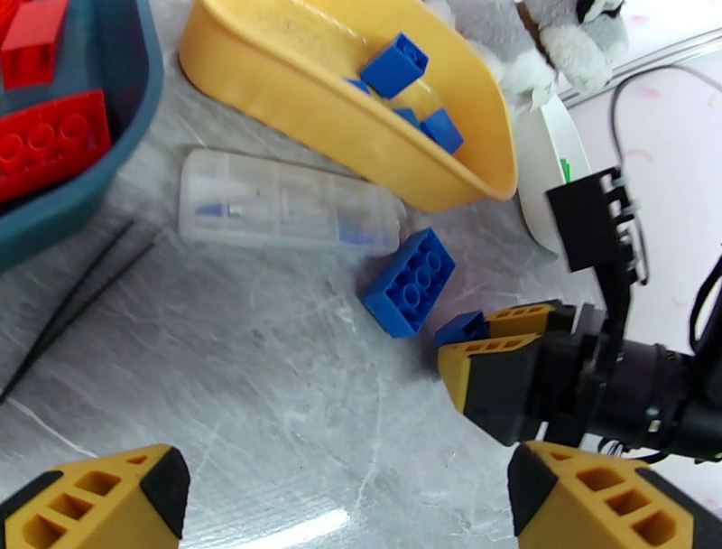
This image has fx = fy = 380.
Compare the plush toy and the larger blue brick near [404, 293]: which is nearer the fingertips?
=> the larger blue brick
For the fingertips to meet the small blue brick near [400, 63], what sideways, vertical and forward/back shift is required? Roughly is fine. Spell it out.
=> three centimetres to the right / eleven centimetres up / twenty-two centimetres forward
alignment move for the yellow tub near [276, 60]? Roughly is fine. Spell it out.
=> three centimetres to the left / eleven centimetres up
